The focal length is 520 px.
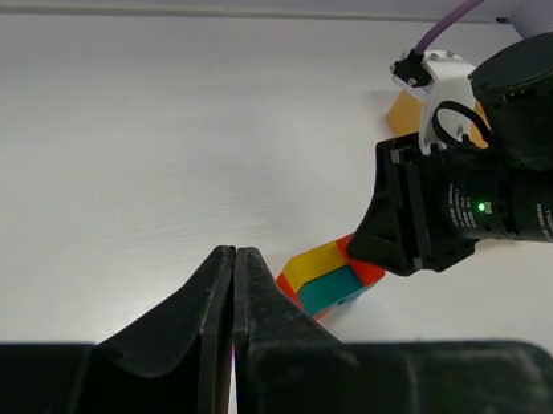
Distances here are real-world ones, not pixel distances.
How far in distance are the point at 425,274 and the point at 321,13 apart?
1.554ft

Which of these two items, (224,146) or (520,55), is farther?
(224,146)

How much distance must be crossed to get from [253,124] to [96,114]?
18.1cm

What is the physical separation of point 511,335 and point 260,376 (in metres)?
0.591

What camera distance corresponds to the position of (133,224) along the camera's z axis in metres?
0.480

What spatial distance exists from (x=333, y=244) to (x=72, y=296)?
9.01 inches

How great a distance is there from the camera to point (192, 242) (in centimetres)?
48.8

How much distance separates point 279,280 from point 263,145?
0.180 m

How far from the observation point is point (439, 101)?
1.154ft

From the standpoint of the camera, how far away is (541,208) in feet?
0.994

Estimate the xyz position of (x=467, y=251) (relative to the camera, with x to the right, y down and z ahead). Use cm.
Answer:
(14.0, 3.3, 38.8)

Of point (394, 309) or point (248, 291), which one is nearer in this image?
point (248, 291)

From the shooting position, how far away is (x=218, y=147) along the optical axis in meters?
0.576

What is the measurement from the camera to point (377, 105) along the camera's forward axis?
28.16 inches

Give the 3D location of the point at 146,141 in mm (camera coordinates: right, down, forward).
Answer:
(-139, -70, 549)

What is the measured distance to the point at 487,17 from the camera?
0.977 metres

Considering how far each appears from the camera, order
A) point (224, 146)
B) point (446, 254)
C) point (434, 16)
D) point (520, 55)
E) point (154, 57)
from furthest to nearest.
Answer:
point (434, 16) > point (154, 57) > point (224, 146) > point (446, 254) > point (520, 55)

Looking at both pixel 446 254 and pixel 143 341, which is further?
pixel 446 254

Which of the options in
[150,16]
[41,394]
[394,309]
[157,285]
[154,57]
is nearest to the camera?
[41,394]

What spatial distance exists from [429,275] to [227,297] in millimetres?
500

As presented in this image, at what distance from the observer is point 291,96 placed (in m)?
0.669

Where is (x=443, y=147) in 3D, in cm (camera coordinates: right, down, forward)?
(11.8, -4.2, 37.1)

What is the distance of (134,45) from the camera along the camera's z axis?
2.068ft
